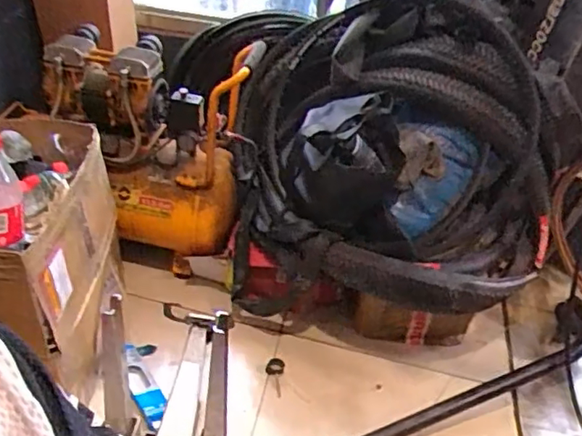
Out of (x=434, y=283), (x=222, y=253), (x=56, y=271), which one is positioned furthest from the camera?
(x=222, y=253)

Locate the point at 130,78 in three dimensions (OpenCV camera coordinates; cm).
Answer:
(-36.2, -31.5, 129.6)

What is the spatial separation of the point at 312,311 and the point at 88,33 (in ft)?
2.90

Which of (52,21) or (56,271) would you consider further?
(52,21)

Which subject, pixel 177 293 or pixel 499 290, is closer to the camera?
pixel 499 290

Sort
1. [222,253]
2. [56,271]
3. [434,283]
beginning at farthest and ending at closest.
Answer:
1. [222,253]
2. [434,283]
3. [56,271]

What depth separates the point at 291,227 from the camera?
4.384 feet

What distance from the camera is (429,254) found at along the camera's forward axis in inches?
51.63

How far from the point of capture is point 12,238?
0.94 m

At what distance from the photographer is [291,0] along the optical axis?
1645 millimetres

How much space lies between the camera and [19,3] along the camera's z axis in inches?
49.07

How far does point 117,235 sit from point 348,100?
69.6 centimetres

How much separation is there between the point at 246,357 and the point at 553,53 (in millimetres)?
1038

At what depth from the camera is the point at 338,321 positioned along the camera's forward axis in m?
1.49

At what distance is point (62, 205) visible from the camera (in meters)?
1.04

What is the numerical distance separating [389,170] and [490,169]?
0.947 ft

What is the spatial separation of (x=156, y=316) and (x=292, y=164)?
563 mm

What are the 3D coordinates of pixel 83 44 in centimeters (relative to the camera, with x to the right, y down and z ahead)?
(-48.3, -40.5, 133.2)

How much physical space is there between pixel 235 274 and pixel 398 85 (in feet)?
1.99

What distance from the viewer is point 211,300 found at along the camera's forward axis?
152.1cm

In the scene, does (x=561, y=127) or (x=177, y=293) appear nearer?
(x=561, y=127)

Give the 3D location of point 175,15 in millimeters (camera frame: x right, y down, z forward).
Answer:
(-316, -551, 1569)

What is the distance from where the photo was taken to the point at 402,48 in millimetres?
1327
